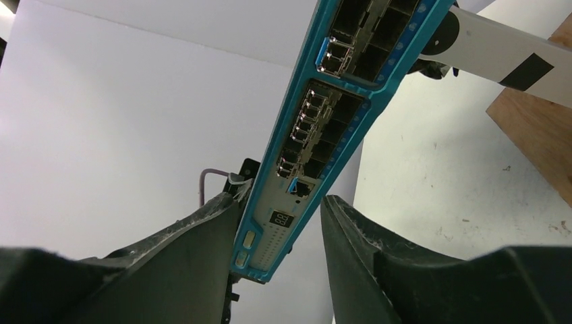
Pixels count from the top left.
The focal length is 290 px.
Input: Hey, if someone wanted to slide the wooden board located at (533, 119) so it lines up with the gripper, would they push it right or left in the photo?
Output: left
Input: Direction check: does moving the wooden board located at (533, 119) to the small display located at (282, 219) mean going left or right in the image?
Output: left
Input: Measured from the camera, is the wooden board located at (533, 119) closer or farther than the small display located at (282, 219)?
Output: farther
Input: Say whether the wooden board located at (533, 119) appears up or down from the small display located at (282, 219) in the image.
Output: up
